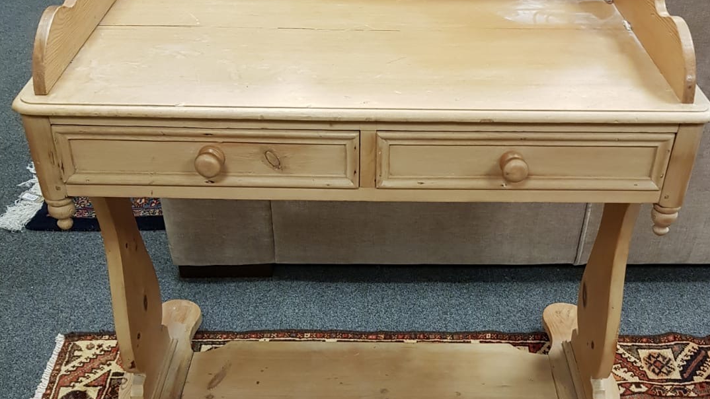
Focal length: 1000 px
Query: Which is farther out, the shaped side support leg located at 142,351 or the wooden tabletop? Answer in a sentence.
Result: From the camera's viewpoint, the farther of the shaped side support leg located at 142,351 and the wooden tabletop is the shaped side support leg.
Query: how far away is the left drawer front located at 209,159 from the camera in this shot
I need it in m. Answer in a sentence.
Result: Measured from the camera, the left drawer front located at 209,159 is 1.36m away.
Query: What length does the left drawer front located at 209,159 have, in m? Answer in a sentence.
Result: From one end to the other, the left drawer front located at 209,159 is roughly 0.41m.
